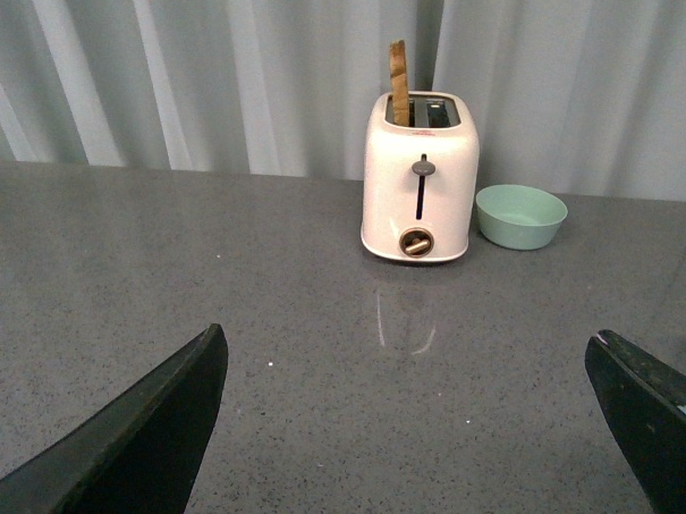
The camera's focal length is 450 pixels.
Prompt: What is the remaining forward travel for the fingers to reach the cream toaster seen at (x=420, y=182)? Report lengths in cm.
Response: 37.6 cm

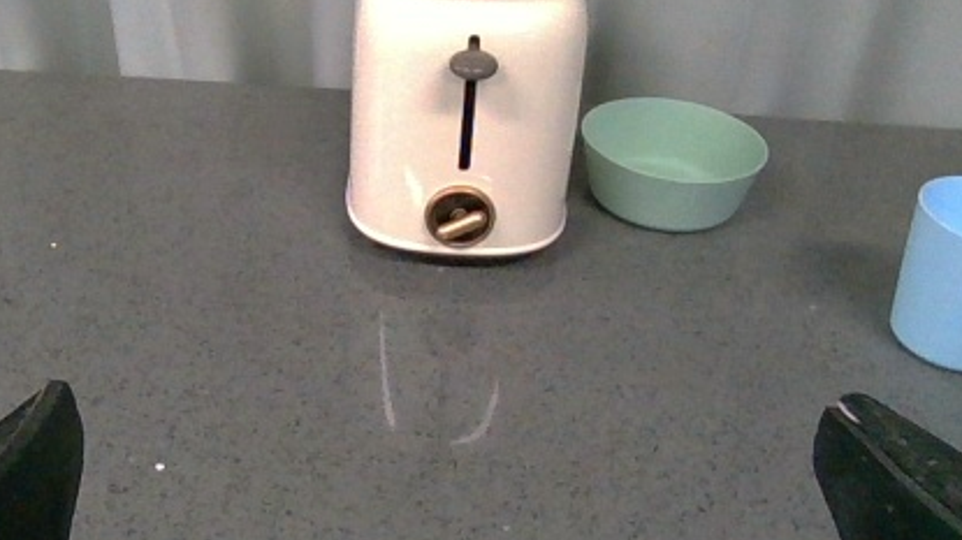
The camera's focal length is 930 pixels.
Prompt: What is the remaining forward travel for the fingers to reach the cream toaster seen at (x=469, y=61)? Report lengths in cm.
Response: 36.9 cm

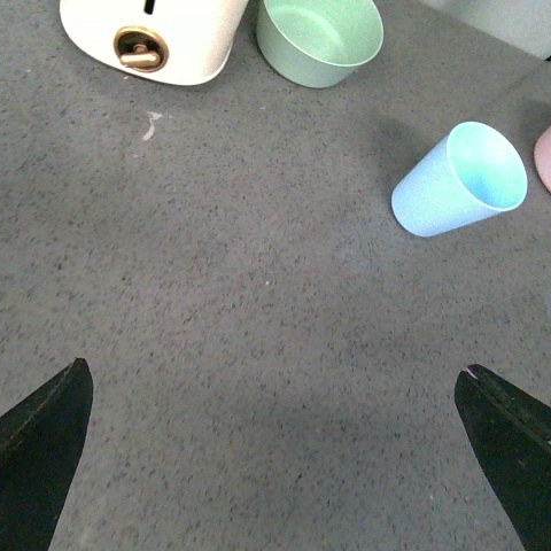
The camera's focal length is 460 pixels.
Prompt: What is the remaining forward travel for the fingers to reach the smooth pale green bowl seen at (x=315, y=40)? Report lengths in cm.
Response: 42.2 cm

